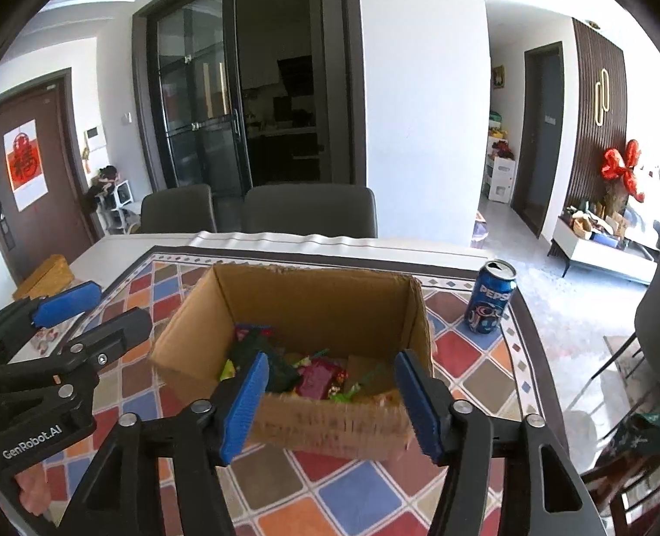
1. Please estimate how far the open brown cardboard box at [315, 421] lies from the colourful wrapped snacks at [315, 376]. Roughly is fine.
0.14 metres
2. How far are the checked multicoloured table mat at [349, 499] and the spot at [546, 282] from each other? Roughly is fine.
2.13 metres
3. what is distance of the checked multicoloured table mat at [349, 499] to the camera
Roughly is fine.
0.20 metres
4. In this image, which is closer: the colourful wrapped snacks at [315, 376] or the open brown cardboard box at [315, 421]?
the open brown cardboard box
